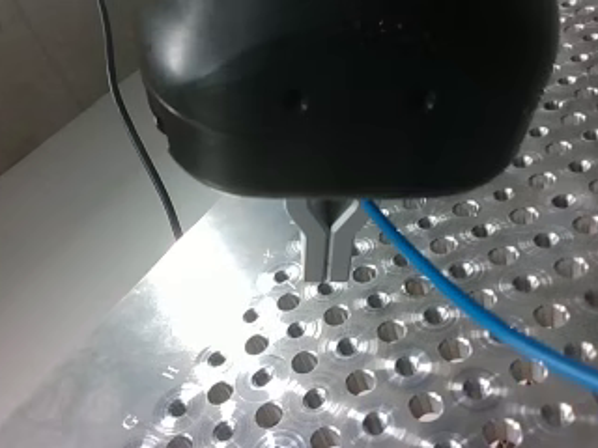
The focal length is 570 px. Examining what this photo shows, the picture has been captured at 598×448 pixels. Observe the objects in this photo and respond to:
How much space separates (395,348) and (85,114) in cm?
261.7

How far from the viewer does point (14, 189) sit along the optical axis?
2.156 metres

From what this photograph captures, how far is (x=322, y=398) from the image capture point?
16.3 cm

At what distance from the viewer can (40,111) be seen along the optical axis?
241.5 cm

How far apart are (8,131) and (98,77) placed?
0.509 meters

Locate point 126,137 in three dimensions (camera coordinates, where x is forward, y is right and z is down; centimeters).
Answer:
(218.6, -66.6, -33.5)

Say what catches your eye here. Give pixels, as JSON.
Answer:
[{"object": "cable", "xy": [479, 316]}]

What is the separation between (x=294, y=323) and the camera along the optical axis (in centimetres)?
18.9

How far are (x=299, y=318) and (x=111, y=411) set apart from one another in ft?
0.226

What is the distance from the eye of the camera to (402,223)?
212 mm

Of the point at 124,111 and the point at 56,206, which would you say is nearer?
the point at 124,111

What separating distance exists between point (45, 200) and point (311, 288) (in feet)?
6.577

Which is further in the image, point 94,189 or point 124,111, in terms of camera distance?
point 94,189

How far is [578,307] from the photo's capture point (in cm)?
16.1

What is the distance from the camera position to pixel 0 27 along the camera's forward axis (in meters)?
2.241

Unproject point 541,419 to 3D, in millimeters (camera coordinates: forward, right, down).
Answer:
(140, 59, 48)

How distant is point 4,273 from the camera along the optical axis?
1.691 m

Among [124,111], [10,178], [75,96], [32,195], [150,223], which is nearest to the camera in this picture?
[124,111]
